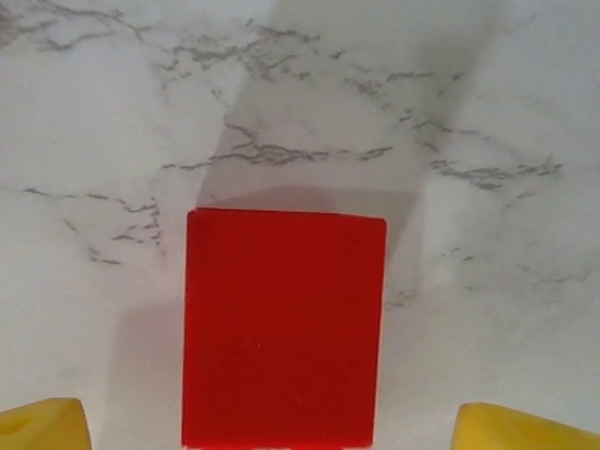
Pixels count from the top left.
Q: Give me the direct distance from the small red plastic brick located at <285, 331> to point <44, 304>. Answer in a sentence.
A: I get 5.6 centimeters.
Q: what is distance between point <458, 142> and point <532, 89>
Tell me briefly.
A: Around 2.0 centimeters, point to point.
Q: Would you say point <247, 263> or point <442, 166> is farther from the camera? Answer in a sentence.
A: Point <442, 166> is farther.
Q: From the camera's point of view, which is nearer: the small red plastic brick located at <285, 331> or point <458, 142>? Answer in a sentence.
A: That would be the small red plastic brick located at <285, 331>.
Q: Can you measure point <137, 77> to point <247, 263>? Answer in a sentence.
A: I get 5.0 centimeters.
Q: In this picture, how far from the camera is point <44, 304>? Answer in a sentence.
A: The camera is 11.3 centimeters from point <44, 304>.
Q: Which has the larger distance to the camera, point <195, 388> or point <532, 89>? Answer in a sentence.
A: It would be point <532, 89>.
Q: What's the range from the camera to point <137, 77>? Answer in a sentence.
A: Its depth is about 11.4 centimeters.
